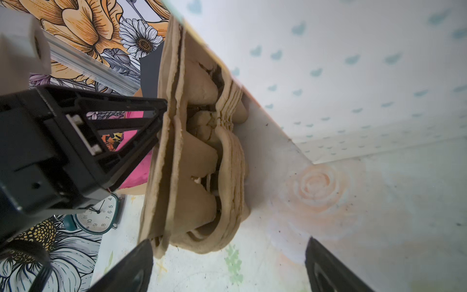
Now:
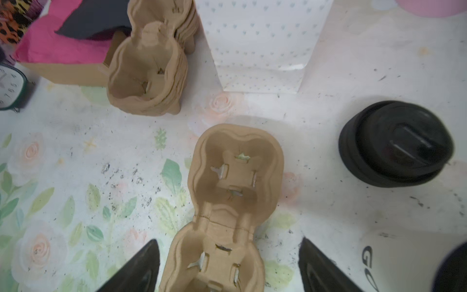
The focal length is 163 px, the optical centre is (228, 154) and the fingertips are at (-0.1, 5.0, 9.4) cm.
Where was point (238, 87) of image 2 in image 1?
[345, 153]
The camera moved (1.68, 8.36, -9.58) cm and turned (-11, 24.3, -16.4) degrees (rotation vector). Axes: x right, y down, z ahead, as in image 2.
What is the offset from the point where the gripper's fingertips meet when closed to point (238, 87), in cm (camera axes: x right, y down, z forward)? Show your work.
Match in image 1: (345, 153)
Lens distortion: small, but non-square pixels can throw off triangulation
Estimated depth ≈ 24.7 cm
Right of the camera ≈ 1.5 cm
Down from the camera ≈ -9.4 cm
From the fingertips = (right, down, depth) - fingertips = (1.5, -9.4, 24.7) - (-0.1, 5.0, 9.4) = (1.6, -14.4, 15.3) cm
Between the fingers? no
